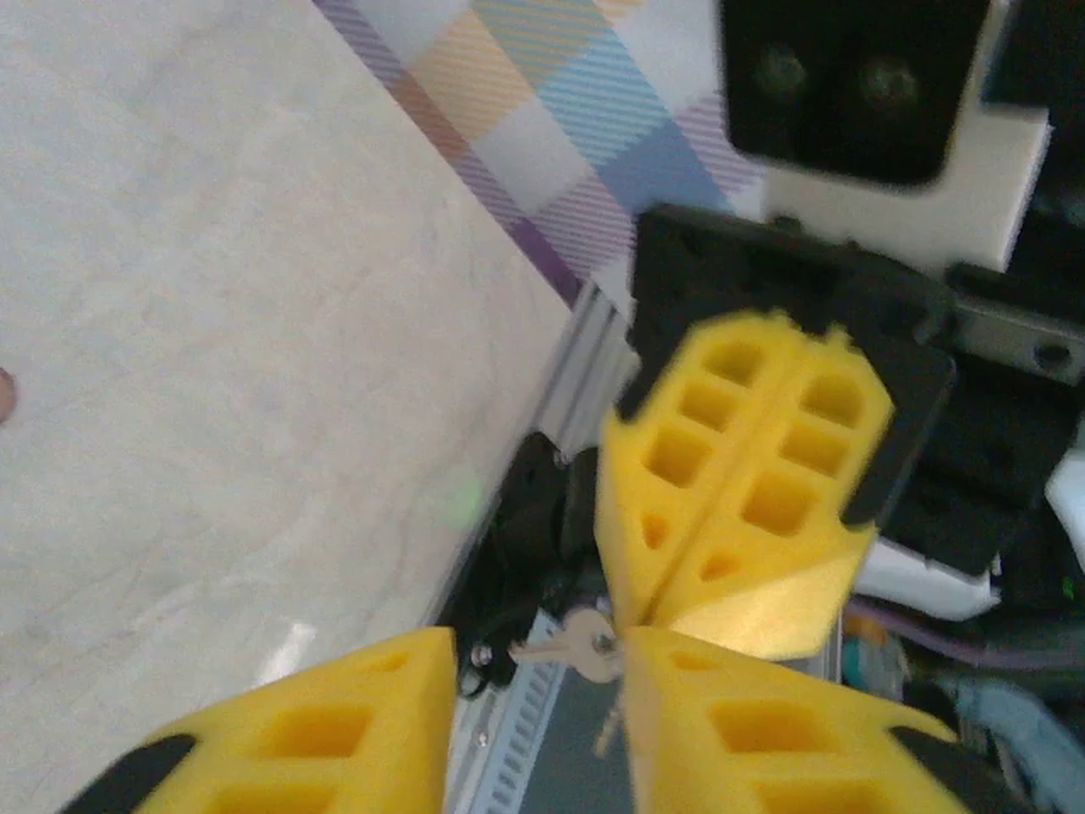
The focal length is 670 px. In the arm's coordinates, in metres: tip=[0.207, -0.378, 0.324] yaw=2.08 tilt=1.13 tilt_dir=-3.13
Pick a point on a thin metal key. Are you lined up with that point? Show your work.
Thin metal key: at (585, 643)
Spot straight below the gripper: (38, 720)
Gap right in the image ≈ 0.037 m
Gap up in the image ≈ 0.008 m
Image right, in the arm's axes = (cos(yaw), sin(yaw)) = (cos(2.08), sin(2.08)) = (-0.487, 0.873)
Image up, in the arm's axes = (-sin(yaw), cos(yaw)) = (-0.873, -0.487)
Move = gap right * image right + gap up * image up = 0.037 * (-0.487, 0.873) + 0.008 * (-0.873, -0.487) = (-0.025, 0.028) m
New position = tip + move = (0.207, -0.378) + (-0.025, 0.028) = (0.182, -0.350) m
Distance to move = sqrt((-0.025)^2 + 0.028^2) = 0.038 m
Lined up (within 0.02 m)? 0.038 >= 0.02, so no
